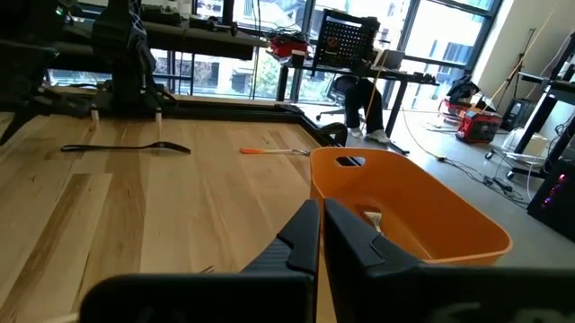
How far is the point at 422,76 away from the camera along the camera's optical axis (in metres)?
2.84

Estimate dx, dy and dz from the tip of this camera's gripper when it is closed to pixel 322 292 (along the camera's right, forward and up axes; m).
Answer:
(0.018, 0.165, -0.105)

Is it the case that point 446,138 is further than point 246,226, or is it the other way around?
point 446,138

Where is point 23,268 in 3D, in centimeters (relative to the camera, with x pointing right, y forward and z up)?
(-22.5, 24.2, -8.9)

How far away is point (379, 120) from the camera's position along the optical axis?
3307 mm

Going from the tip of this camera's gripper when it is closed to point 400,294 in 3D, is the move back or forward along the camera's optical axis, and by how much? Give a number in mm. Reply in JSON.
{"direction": "back", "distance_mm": 65}

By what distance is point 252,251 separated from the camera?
0.31 meters

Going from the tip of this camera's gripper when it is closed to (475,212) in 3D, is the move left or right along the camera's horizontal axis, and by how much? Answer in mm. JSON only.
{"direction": "right", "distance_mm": 176}

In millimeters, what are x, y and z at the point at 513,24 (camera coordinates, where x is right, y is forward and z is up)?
(3078, 4038, 1919)

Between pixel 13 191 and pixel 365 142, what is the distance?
312.4 centimetres

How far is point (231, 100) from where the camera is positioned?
740 mm

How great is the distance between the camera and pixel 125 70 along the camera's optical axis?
539 millimetres

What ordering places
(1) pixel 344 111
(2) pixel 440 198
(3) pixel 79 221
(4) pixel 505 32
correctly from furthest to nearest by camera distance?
1. (4) pixel 505 32
2. (1) pixel 344 111
3. (2) pixel 440 198
4. (3) pixel 79 221

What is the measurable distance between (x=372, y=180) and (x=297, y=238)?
1.184 ft

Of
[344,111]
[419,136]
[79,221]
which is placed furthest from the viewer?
[419,136]

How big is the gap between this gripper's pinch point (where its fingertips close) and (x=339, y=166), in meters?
0.29

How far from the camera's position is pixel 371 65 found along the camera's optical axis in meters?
2.58

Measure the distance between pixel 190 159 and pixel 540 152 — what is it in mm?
3996

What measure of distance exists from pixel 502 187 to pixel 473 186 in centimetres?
31.4

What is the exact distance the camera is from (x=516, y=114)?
447.8 centimetres

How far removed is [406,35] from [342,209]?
14.761 ft

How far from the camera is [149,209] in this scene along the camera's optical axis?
336 mm

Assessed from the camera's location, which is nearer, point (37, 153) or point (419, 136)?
point (37, 153)

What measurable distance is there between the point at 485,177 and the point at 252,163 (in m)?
3.06

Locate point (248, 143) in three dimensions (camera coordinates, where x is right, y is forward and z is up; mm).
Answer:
(-85, 559, 36)

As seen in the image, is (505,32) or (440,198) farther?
(505,32)

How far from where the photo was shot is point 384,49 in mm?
2765
